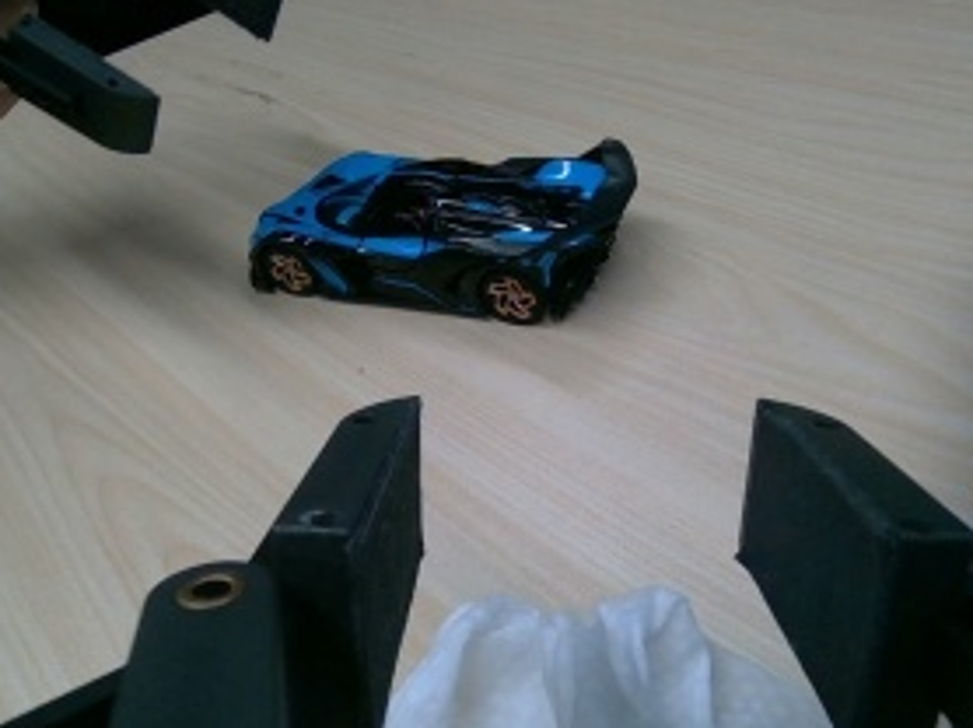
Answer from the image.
**Question:** Suppose you tipped the photo onto its side so its top edge faced right. Which of the wipe or the car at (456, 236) would sit nearer the right edge?
**Answer:** The car.

**Question:** A rope from the camera is just long enough to reach the car. Would it reach the wipe too?
**Answer:** Yes.

